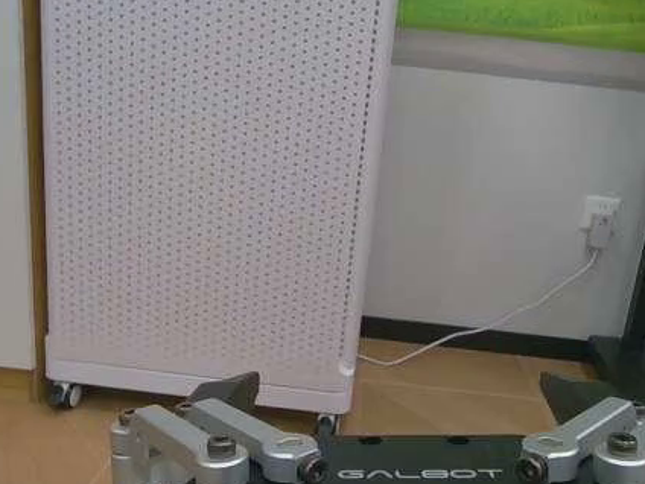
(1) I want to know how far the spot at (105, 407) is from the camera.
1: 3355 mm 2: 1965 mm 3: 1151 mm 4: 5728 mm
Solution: 3: 1151 mm
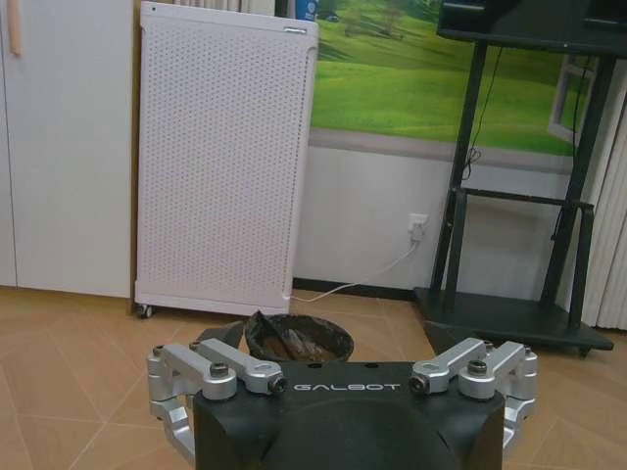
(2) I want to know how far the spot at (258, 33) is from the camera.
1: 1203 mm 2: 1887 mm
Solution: 1: 1203 mm
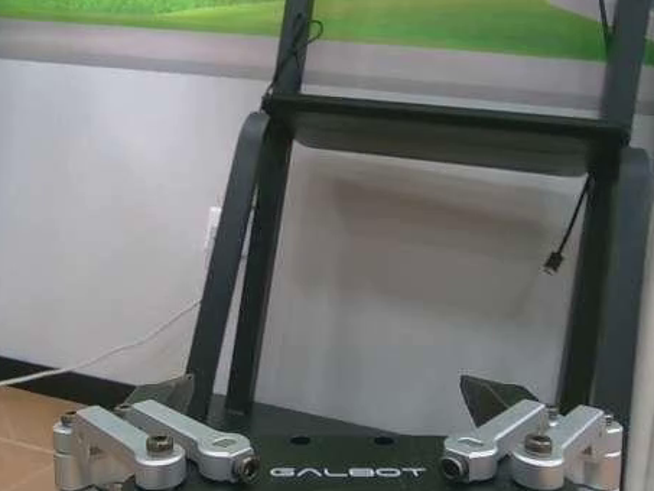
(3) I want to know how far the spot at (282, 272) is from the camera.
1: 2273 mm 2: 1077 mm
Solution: 2: 1077 mm
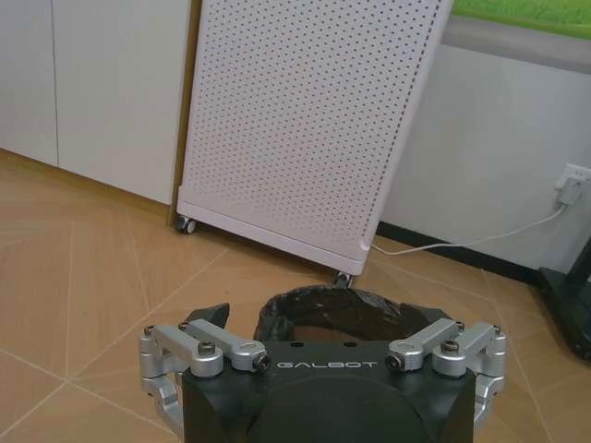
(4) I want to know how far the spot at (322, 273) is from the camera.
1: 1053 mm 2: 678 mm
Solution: 1: 1053 mm
